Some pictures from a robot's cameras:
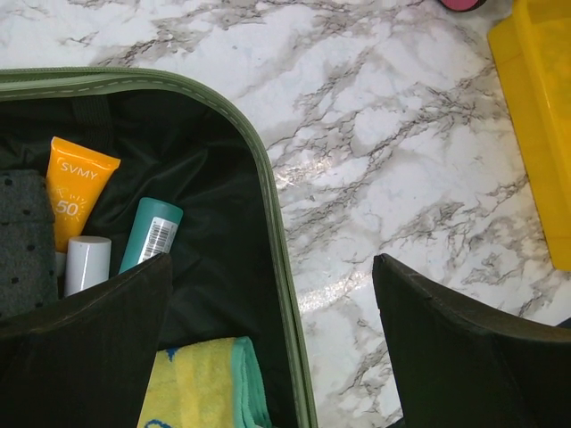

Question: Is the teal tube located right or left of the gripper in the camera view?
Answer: left

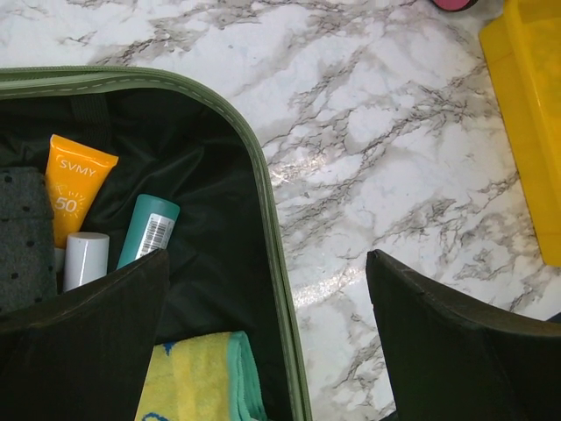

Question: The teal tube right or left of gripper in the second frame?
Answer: left

